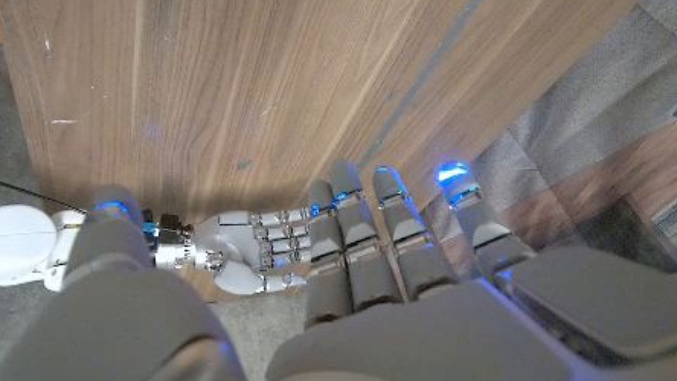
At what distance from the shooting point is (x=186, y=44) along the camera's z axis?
336 millimetres

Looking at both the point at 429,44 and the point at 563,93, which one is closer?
the point at 429,44

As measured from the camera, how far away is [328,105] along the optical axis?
0.471 metres

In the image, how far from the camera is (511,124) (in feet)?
2.233

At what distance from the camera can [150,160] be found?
1.386 ft

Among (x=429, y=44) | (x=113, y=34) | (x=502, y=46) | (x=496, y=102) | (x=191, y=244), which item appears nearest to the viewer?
(x=113, y=34)

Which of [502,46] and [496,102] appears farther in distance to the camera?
[496,102]

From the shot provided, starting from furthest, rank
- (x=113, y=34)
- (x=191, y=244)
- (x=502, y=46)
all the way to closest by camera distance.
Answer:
(x=502, y=46)
(x=191, y=244)
(x=113, y=34)

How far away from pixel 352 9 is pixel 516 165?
1.476ft

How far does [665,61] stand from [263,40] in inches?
21.51

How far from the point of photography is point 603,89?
595 mm

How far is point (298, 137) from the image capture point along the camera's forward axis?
1.617 ft

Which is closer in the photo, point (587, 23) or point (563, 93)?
point (587, 23)

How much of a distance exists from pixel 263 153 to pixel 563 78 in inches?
19.90

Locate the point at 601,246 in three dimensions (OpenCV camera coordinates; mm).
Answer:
(391, 82, 576)

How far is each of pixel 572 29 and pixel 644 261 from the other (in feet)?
1.024

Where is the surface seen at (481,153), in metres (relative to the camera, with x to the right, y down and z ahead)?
(0.268, -0.062, 0.714)

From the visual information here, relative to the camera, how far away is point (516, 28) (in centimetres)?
49.8

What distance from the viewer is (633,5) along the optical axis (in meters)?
0.553

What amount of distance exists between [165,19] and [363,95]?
0.260 meters

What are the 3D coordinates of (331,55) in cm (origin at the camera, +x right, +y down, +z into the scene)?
(-1.2, -14.4, 41.6)

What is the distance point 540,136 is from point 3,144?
1.271m

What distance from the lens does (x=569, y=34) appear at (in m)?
0.546
